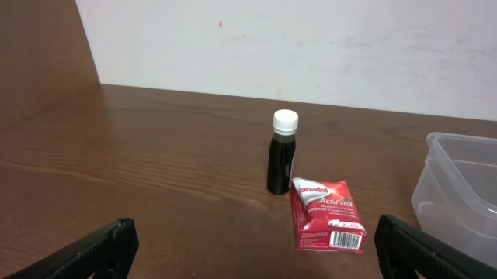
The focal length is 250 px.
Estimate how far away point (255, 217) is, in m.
0.313
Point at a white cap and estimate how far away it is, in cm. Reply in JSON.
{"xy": [285, 120], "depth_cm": 29.7}
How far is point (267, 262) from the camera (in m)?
0.262
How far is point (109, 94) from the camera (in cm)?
64.0
